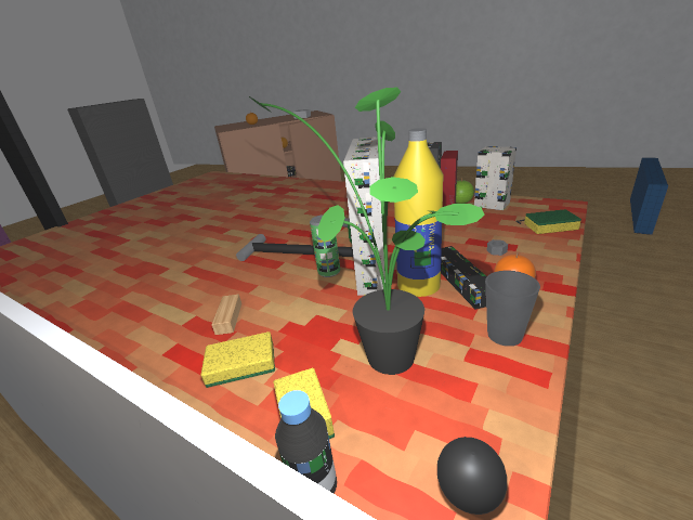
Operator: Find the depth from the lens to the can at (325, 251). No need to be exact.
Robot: approximately 79 centimeters
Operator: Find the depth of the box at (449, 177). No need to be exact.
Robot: approximately 95 centimeters
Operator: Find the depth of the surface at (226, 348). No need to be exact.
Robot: approximately 60 centimeters
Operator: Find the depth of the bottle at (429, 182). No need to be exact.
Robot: approximately 61 centimeters
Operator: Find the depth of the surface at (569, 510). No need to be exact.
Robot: approximately 93 centimeters
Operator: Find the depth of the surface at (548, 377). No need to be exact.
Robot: approximately 52 centimeters
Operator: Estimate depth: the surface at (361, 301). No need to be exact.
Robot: approximately 56 centimeters
